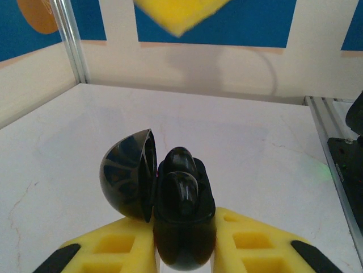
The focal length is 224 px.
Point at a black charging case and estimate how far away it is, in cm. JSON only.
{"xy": [184, 227], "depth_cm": 6.3}
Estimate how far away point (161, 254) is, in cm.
7.0
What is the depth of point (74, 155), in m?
0.436
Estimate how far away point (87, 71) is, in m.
0.785
